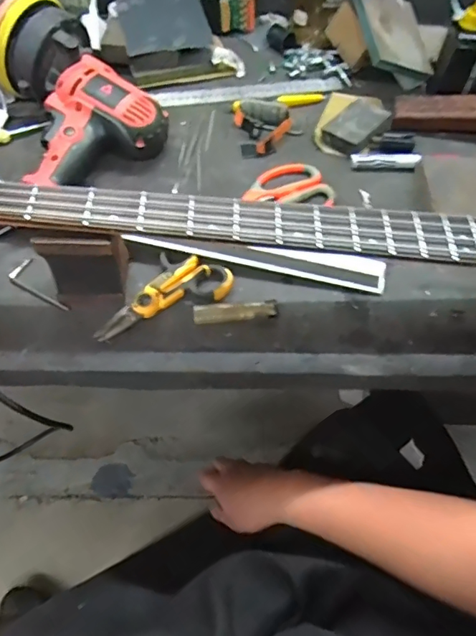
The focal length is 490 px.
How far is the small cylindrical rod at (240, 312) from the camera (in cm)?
46.2
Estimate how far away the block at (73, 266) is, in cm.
44.2
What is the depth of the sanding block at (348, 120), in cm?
61.6
